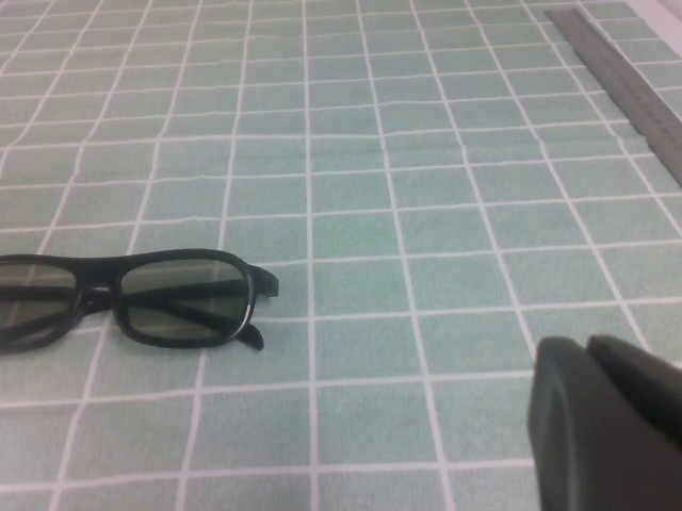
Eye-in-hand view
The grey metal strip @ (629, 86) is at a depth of 48.1 cm.
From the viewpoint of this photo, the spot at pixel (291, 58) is 54.3 cm away.
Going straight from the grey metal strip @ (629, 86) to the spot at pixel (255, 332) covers 34.8 cm.
